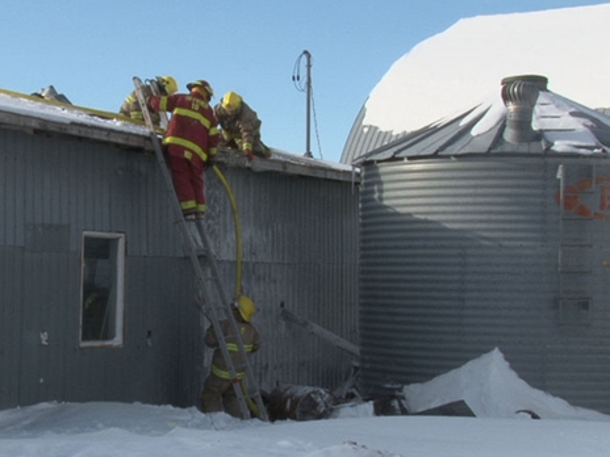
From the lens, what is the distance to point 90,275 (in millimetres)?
12099

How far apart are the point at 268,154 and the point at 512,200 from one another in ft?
11.0

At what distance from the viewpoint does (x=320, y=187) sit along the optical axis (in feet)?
53.3

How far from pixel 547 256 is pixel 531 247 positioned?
0.73ft

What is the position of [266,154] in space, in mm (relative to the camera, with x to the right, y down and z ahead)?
(-521, -999, 14421)

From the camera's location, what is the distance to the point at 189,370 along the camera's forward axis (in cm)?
1341

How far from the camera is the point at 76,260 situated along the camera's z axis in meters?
11.8

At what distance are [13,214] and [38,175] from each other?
1.80 ft

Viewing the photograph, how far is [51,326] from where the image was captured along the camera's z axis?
451 inches

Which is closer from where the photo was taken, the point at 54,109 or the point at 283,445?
the point at 283,445

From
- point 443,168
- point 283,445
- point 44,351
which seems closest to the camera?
point 283,445

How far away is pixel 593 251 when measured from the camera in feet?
43.3

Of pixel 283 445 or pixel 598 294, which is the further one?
pixel 598 294

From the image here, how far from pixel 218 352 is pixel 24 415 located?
2399mm

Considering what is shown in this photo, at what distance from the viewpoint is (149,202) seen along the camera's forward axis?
1273 centimetres

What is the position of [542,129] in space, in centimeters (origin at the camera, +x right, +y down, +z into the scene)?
(306, -128, 1385)

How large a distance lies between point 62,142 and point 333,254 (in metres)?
5.91

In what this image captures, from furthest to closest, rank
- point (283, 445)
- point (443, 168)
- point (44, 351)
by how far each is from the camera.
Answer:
point (443, 168)
point (44, 351)
point (283, 445)

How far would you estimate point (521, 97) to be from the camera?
13675 mm

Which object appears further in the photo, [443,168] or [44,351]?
[443,168]

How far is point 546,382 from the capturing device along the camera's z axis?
1312 cm

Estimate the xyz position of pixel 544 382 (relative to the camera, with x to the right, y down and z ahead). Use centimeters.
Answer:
(293, 189, 1311)

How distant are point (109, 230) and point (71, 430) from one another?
254 centimetres
